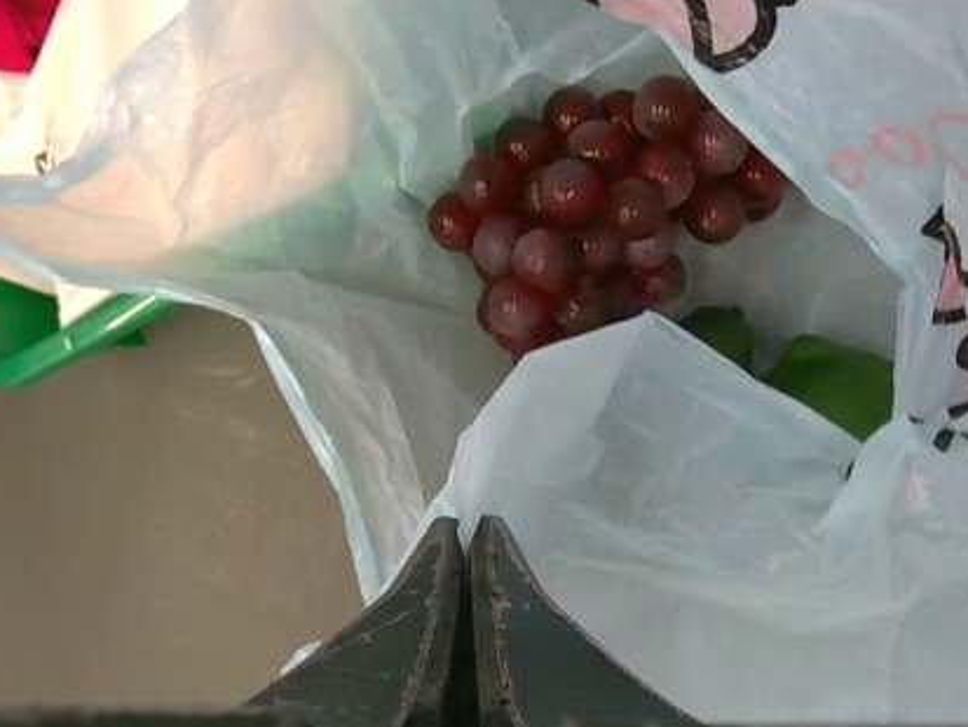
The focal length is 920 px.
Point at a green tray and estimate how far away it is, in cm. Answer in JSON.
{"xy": [5, 324], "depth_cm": 38.2}
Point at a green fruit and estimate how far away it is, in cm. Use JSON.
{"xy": [723, 329], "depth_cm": 33.5}
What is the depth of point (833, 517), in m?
0.195
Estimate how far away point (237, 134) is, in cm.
29.0
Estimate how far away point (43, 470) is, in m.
0.432
